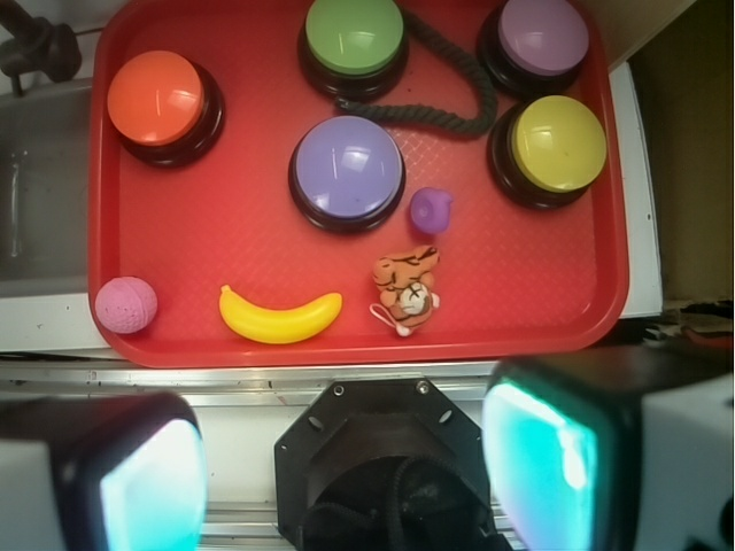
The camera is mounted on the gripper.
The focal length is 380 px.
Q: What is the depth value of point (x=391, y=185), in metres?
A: ~0.28 m.
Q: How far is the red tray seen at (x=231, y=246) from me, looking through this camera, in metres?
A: ~0.30 m.
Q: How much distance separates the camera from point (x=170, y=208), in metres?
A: ~0.30 m.
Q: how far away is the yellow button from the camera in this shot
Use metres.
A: ~0.27 m.
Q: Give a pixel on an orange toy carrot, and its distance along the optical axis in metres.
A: I can't find the orange toy carrot in this picture.
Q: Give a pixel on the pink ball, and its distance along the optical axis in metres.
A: (x=124, y=303), 0.27 m
